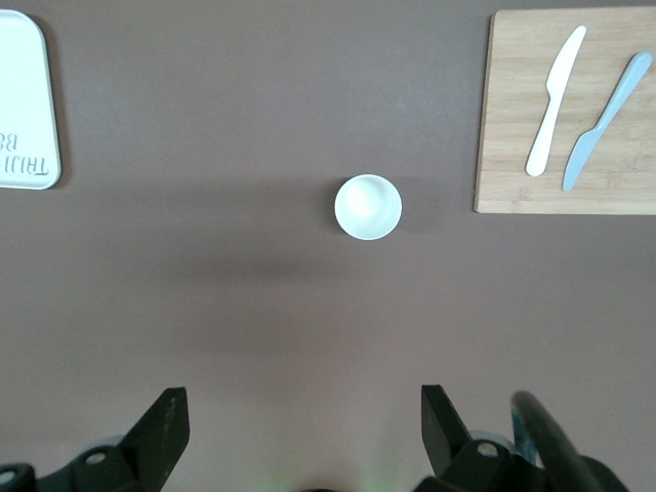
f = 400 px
Quick one: depth of the spot at <590, 208> (centimetres)?
51.1 centimetres.
camera to the spot at <222, 457> distance pls
Answer in centimetres.
65.4 centimetres.
How far is the spot at <274, 366> from me, looking through this camera (centimetres)?
60.6 centimetres.
Next: the spot at <246, 396> or the spot at <71, 62>, which is closer to the camera?
The spot at <71, 62>.
Report the depth value at the spot at <82, 115>. Answer in centimetres.
52.5 centimetres.
